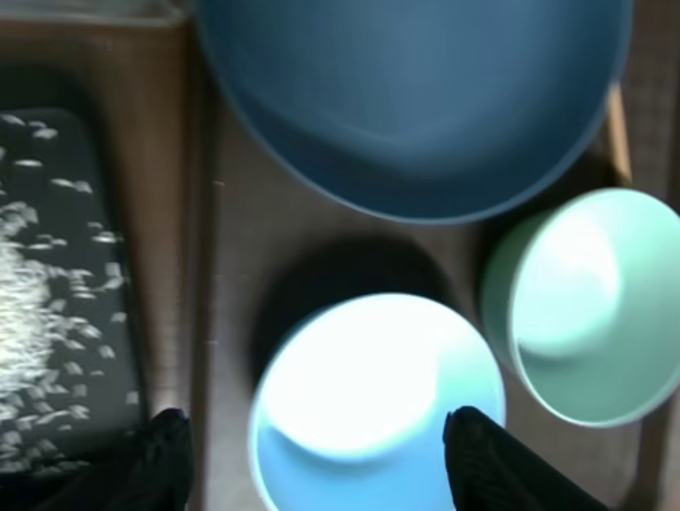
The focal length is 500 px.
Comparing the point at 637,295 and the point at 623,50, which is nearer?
the point at 623,50

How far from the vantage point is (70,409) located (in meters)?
0.224

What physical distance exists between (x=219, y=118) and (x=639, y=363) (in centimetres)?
25.7

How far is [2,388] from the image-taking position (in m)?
0.214

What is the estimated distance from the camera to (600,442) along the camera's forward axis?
0.321 metres

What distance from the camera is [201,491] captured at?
246 millimetres

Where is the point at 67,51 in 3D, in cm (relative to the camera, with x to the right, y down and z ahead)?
(-12.0, -8.9, 21.3)

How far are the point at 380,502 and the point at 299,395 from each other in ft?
0.226

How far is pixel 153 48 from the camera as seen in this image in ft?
0.733

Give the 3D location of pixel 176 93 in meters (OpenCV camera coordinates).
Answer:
(-0.076, -0.075, 0.228)

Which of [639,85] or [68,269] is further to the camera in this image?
[639,85]

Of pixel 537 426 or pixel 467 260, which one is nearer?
pixel 467 260

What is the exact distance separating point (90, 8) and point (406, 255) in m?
0.188

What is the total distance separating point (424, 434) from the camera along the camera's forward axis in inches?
10.83

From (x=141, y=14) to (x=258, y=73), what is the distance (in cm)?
5.7

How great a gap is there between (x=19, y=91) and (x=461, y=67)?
211 millimetres

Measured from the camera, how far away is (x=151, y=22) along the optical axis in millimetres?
219

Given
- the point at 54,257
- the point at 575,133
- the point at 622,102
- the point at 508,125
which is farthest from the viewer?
the point at 622,102

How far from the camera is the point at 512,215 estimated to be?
0.287m

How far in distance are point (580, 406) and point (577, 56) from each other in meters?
0.176

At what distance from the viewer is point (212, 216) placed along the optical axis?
0.237 meters

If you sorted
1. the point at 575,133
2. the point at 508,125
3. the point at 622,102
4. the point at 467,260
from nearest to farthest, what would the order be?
the point at 575,133 < the point at 508,125 < the point at 467,260 < the point at 622,102

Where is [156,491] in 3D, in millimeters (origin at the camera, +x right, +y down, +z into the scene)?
(-29, 38, 78)
